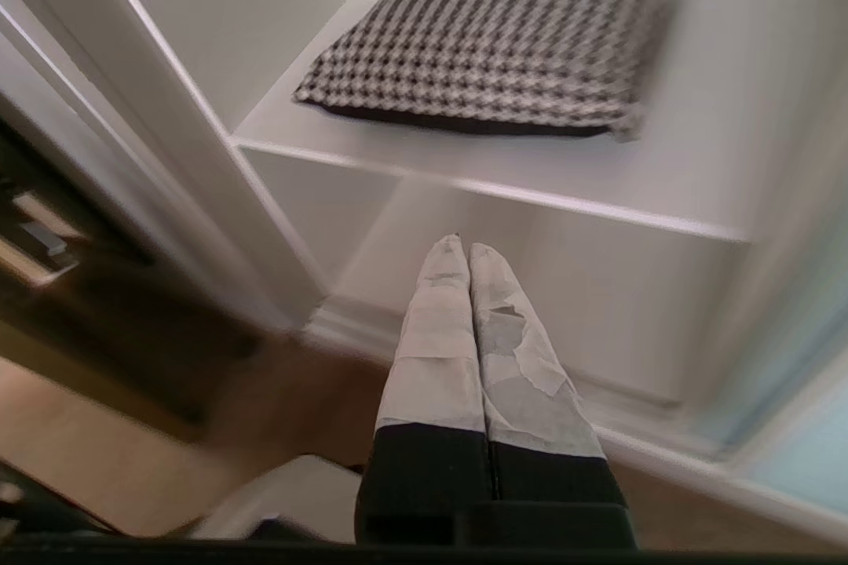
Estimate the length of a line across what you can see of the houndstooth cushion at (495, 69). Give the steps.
True size ≈ 39.6 cm
Endpoints: (310, 69), (646, 69)
Apparent size = 646 - 310 = 336 px
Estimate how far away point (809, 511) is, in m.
0.722
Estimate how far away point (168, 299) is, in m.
1.324
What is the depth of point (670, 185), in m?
0.537
